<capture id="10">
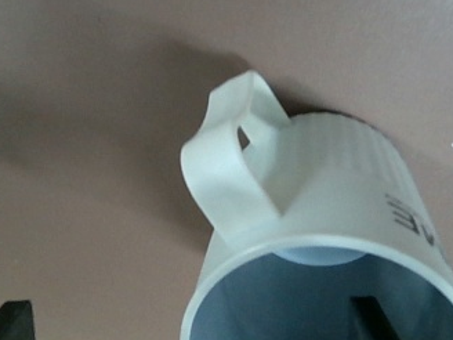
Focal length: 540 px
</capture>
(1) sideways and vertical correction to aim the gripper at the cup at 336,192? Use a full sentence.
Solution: Aligning the claw with the cup at 336,192 in the gripper's own frame takes 4.2 cm to the right and 3.7 cm up.
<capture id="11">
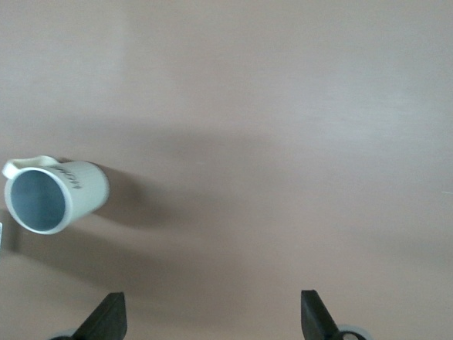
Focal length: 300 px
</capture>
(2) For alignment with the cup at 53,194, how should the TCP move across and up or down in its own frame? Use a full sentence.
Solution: You point straight at the cup at 53,194 after moving 23.7 cm to the left and 2.0 cm up.
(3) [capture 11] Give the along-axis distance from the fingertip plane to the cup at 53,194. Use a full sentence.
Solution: The along-axis distance from the fingertips to the cup at 53,194 works out to 25.3 cm.
